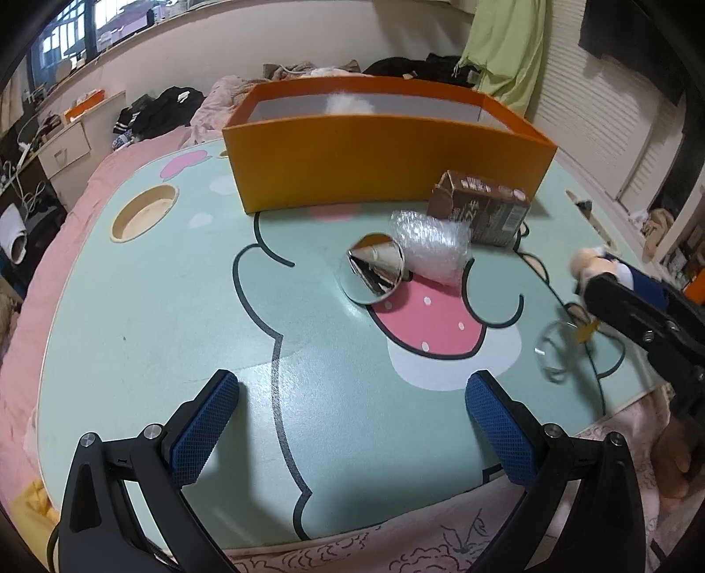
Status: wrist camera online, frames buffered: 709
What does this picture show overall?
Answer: A gripper with blue-padded fingers is over a light green table with a cartoon print, where an orange box and several small items sit in a cluttered room.
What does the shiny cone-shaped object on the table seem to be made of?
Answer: It seems to be made of metal.
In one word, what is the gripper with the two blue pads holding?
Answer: Nothing
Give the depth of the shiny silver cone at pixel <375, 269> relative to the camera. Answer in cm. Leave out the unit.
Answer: 14.1
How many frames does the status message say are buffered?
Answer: 709 frames
